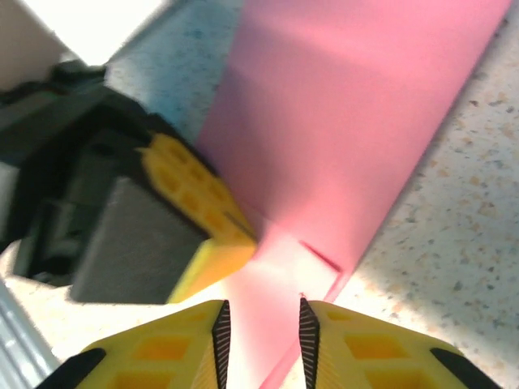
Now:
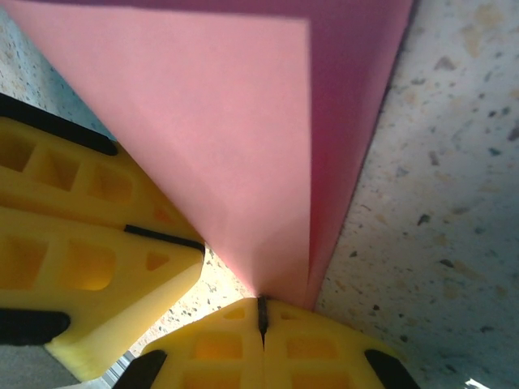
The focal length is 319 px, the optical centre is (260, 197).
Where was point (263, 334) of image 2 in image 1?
on the gripper
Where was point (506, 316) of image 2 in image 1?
out of view
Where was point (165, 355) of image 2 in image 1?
on the gripper
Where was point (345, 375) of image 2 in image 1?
on the gripper
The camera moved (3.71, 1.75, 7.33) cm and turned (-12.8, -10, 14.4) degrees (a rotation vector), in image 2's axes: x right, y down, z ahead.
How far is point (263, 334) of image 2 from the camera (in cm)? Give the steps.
In image 1: it moves with the camera, so can't triangulate
Estimated depth ≈ 7.0 cm
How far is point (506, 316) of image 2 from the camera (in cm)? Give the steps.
In image 1: out of view, so can't triangulate
Estimated depth ≈ 5.4 cm
